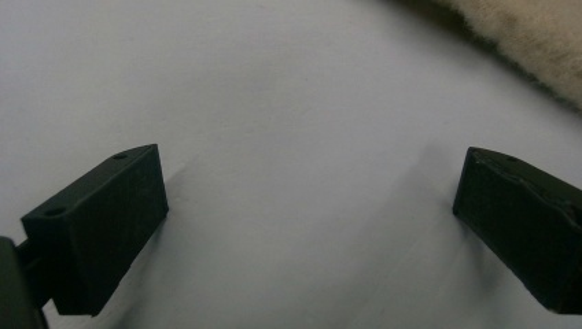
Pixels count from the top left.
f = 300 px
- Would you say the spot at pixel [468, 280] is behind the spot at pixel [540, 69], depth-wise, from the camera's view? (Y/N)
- N
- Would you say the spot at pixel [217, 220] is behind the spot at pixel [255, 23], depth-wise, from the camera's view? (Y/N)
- N
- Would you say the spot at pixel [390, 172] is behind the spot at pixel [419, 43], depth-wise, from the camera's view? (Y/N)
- N
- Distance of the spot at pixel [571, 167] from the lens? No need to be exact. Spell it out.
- One hundred seven millimetres
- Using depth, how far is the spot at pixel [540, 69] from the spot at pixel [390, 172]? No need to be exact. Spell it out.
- Eighty-one millimetres
